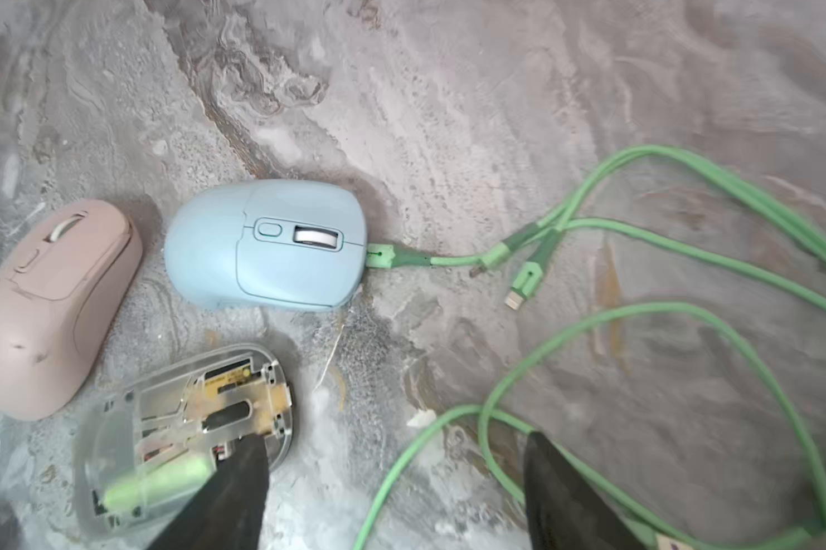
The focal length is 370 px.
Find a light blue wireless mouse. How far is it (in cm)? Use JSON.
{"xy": [266, 245], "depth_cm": 16.9}
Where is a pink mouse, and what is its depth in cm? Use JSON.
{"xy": [52, 311], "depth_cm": 17.7}
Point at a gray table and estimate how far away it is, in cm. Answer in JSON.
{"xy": [462, 58], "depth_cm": 21.4}
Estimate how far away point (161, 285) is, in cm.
20.7
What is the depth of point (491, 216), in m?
0.184
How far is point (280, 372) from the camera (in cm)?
17.2
